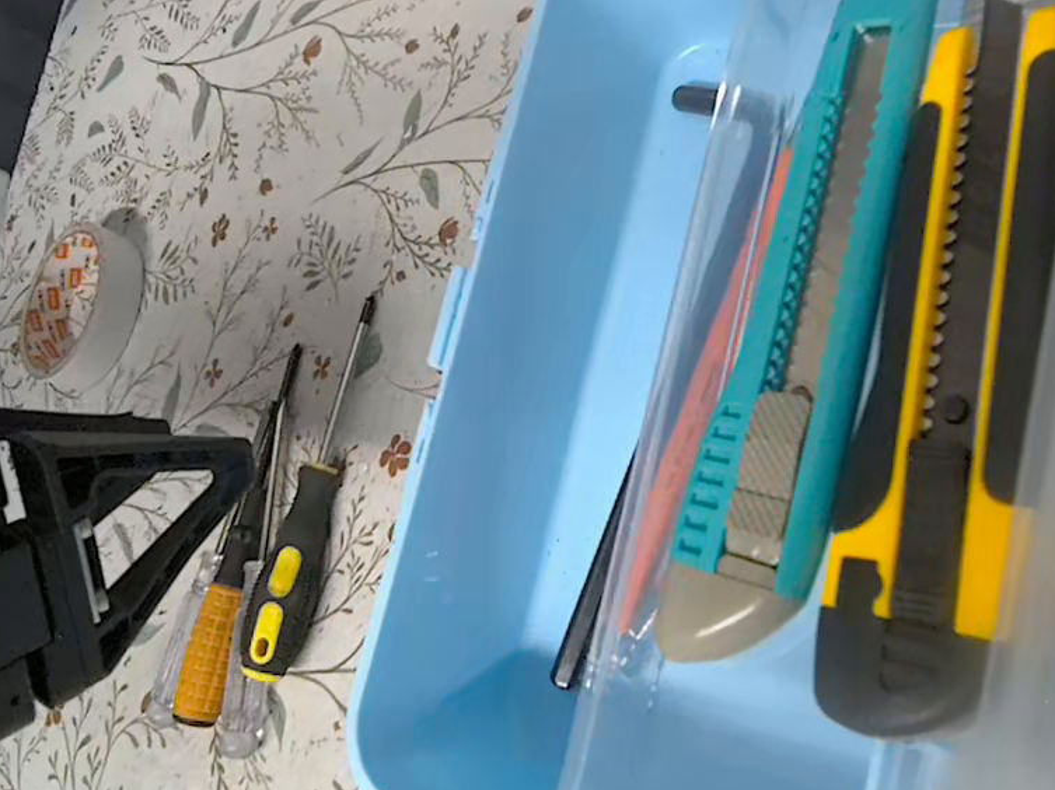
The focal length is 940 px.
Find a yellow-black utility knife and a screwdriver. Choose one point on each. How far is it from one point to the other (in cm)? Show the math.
Yellow-black utility knife: pixel (924, 489), depth ≈ 18.3 cm
Screwdriver: pixel (215, 635), depth ≈ 41.1 cm
Difference in the image plane ≈ 23.7 cm
Depth difference = 41.1 − 18.3 = 22.8 cm
Total distance = √(difference in the image plane² + depth difference²) = √(23.7² + 22.8²) = 32.9 cm
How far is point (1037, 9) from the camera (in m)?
0.201
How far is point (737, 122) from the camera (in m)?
0.238
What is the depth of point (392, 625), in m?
0.286
